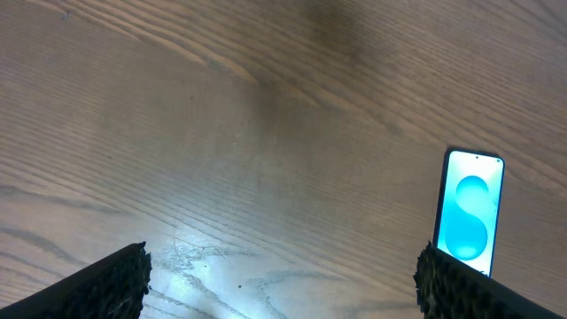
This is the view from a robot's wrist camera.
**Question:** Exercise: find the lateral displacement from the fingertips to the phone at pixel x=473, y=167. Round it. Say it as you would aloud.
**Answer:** Right: twenty-three centimetres

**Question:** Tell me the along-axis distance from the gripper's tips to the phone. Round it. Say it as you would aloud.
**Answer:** Twenty-four centimetres

